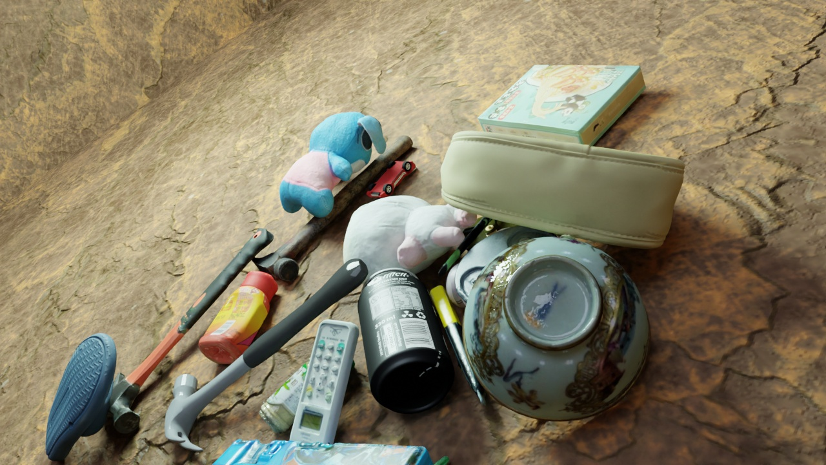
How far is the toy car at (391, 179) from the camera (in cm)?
92.7
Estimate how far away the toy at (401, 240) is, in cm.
70.4
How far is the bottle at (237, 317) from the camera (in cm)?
79.9
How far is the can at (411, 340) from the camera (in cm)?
60.2
